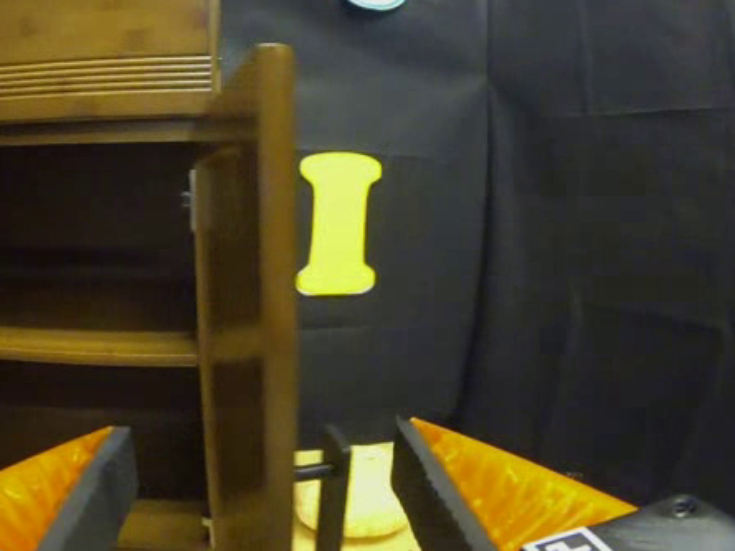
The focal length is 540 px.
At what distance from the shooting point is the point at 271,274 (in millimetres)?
165

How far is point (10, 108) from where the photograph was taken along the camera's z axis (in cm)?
34.6

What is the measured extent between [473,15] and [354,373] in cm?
96.0

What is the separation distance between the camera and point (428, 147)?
1.094m

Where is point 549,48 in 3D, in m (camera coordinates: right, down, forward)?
(0.406, -0.511, 0.974)

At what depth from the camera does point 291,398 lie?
17.8cm

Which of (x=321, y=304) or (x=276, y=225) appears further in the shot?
(x=321, y=304)

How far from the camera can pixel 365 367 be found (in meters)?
1.149

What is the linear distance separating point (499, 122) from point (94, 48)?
0.941 meters

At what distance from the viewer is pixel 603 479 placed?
89.8 cm

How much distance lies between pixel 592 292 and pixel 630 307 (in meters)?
0.094

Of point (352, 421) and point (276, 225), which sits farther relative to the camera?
point (352, 421)

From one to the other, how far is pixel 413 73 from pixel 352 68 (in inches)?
5.61

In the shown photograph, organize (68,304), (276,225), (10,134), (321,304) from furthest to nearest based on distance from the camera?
(321,304) > (68,304) > (10,134) > (276,225)

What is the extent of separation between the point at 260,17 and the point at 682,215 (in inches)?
34.65

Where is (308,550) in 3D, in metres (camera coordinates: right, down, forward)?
(-0.057, 0.432, 0.639)

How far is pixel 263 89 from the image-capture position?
15.1 centimetres

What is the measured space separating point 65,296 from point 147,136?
371mm

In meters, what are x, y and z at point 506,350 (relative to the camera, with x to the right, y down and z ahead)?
(0.312, 0.194, 1.148)

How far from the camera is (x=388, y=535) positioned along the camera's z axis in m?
0.679

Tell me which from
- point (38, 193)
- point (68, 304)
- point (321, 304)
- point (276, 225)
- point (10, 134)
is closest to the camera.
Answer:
point (276, 225)

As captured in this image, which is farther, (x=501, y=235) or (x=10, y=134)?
(x=501, y=235)

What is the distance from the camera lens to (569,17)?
914 millimetres
